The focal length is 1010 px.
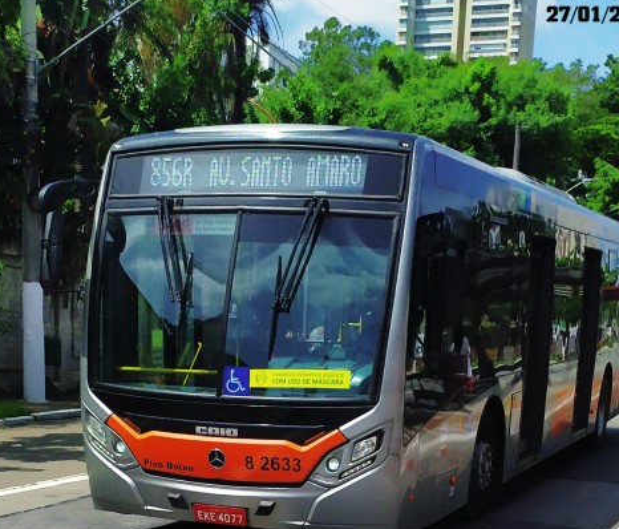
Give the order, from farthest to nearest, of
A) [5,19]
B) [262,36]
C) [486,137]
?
1. [486,137]
2. [262,36]
3. [5,19]

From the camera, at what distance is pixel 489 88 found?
4371 centimetres

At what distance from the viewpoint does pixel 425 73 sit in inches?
1891

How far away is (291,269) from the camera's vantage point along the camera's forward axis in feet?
22.3

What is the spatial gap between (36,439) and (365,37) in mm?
53435

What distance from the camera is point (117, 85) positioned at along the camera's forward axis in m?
26.2

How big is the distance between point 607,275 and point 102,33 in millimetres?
15017

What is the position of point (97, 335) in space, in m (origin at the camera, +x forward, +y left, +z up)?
(7.34, 1.54, -0.52)

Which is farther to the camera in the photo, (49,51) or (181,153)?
(49,51)

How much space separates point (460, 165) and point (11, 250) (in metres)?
14.8

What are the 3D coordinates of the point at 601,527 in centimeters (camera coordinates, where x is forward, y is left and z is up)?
(890, -261, -235)

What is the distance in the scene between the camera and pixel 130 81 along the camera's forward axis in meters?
27.2

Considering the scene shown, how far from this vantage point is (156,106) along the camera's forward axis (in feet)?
85.0

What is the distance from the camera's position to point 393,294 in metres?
6.70

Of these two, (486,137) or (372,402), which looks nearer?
(372,402)

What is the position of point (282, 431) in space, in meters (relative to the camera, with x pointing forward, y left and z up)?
(6.62, 0.18, -1.10)

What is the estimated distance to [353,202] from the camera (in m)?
6.93

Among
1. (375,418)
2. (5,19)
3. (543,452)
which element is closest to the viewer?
(375,418)

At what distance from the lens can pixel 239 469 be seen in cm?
668

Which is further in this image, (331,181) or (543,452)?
(543,452)

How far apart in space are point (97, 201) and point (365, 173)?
2143 millimetres

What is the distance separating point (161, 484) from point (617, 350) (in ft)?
31.5

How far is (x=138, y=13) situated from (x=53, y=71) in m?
3.05
